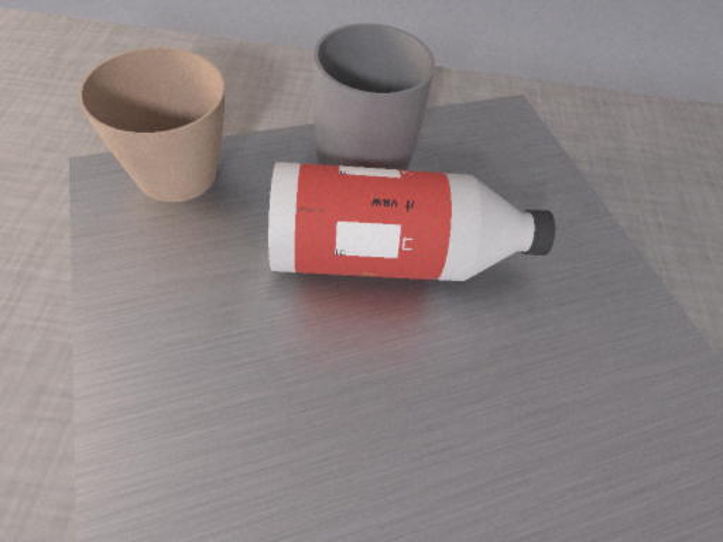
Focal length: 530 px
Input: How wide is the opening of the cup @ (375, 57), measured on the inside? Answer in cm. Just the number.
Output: 7.3
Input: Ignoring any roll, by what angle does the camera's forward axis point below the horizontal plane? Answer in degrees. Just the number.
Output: 55
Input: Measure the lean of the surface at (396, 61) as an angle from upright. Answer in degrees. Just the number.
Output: 0
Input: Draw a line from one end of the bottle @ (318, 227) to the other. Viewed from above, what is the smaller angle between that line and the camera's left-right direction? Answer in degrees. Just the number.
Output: 0
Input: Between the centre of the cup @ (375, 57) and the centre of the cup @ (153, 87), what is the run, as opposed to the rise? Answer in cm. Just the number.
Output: 14.0
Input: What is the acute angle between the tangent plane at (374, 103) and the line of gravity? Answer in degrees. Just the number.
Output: 0
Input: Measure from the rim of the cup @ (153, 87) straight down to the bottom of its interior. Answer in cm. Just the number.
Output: 7.1
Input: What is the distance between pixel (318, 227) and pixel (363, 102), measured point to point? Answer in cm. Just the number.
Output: 8.3
